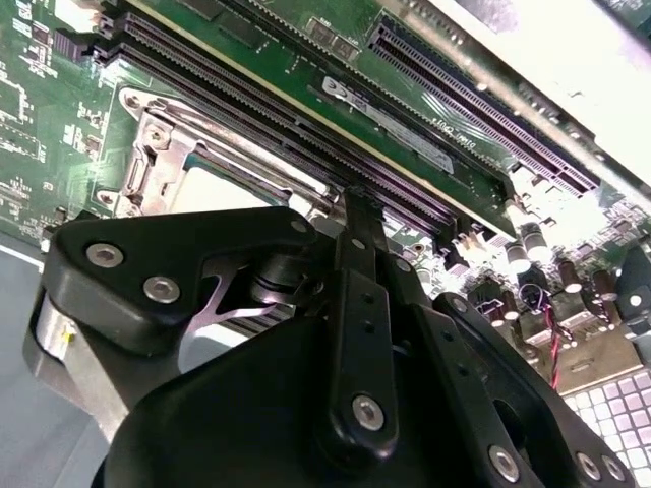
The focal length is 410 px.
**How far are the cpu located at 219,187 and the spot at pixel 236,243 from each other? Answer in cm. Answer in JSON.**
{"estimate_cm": 6.9}

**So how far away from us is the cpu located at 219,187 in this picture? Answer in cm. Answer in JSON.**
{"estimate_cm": 15.7}

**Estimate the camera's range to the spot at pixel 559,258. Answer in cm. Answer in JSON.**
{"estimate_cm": 16.8}

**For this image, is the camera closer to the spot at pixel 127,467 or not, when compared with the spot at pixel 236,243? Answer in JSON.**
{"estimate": true}

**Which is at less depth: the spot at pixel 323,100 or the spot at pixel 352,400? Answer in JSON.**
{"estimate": "spot at pixel 352,400"}

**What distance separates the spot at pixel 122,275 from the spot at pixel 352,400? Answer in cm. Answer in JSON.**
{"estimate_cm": 4.5}

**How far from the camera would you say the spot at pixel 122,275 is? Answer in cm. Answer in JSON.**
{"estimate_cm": 7.1}

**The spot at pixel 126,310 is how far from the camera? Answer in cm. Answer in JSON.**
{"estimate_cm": 6.7}

